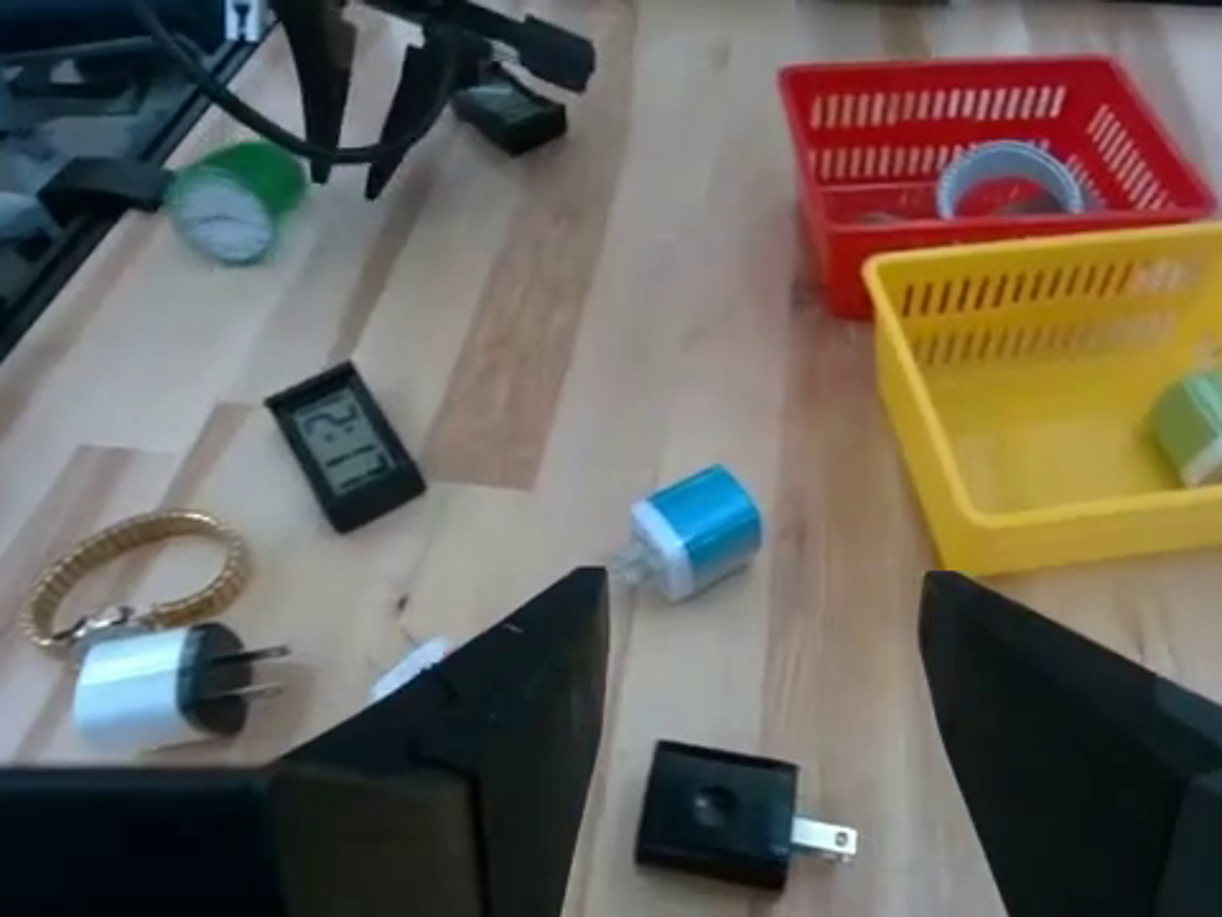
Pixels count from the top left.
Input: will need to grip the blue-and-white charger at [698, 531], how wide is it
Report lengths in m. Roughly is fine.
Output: 0.05 m
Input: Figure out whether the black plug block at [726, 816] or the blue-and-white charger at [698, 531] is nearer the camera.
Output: It looks like the black plug block is nearer.
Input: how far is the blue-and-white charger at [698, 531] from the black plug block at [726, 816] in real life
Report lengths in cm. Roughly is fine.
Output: About 8 cm.
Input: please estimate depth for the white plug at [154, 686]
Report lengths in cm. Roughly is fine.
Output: Depth: 23 cm.
